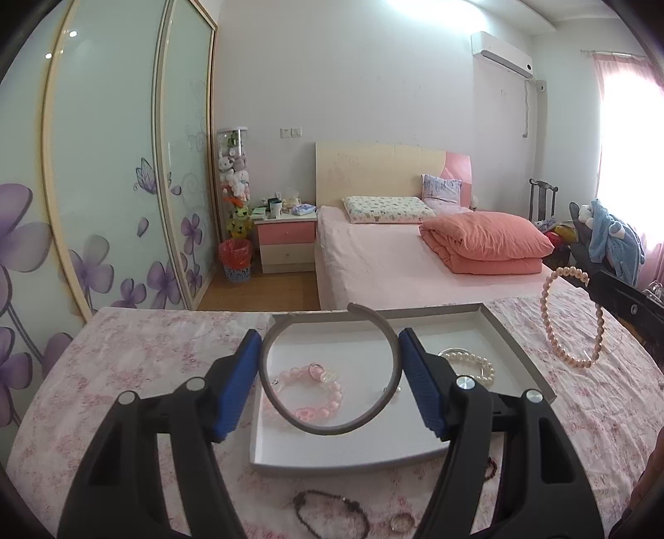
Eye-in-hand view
* **farther one between the spot at (x=280, y=486) and the spot at (x=216, y=72):** the spot at (x=216, y=72)
* **pixel of the pink bed:** (x=394, y=257)
* **white tray pixel:** (x=345, y=450)
* **the spot at (x=373, y=115) camera distance:** 1.85m
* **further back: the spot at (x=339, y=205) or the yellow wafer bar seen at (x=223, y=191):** not in the image
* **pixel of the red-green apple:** not in the image
